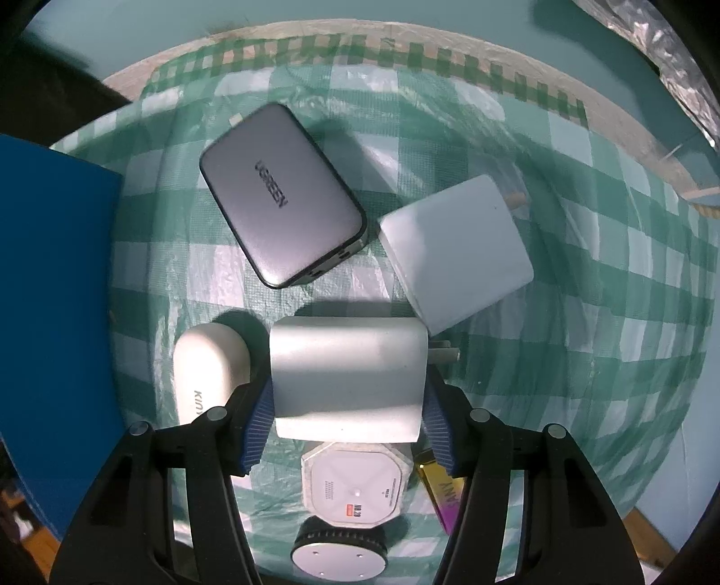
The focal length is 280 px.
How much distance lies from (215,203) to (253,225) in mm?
56

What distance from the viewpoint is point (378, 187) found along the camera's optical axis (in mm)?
115

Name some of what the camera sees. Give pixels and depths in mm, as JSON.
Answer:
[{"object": "white cube charger", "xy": [455, 256], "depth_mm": 90}, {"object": "cream rounded case", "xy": [209, 373], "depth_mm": 101}, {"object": "silver-grey rectangular charger block", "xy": [283, 196], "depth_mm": 82}]

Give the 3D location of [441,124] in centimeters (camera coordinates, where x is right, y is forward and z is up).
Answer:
(4.4, 11.0, 8.0)

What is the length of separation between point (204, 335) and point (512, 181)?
0.514 ft

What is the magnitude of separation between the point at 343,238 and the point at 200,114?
124 millimetres

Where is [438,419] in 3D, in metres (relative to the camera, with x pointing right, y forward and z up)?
(0.028, 0.079, -0.041)

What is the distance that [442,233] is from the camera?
90 mm

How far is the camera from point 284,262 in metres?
0.084

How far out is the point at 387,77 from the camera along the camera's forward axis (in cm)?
10.9

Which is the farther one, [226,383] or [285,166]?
[226,383]

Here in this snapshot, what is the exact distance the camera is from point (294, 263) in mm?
84

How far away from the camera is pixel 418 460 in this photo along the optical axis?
0.118 m

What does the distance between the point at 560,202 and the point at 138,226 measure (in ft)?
0.772

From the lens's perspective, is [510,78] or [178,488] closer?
[510,78]

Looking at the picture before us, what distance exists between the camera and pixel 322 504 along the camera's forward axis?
0.108 metres

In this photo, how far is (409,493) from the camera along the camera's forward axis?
0.124 metres

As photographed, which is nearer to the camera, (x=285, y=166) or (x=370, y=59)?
(x=285, y=166)
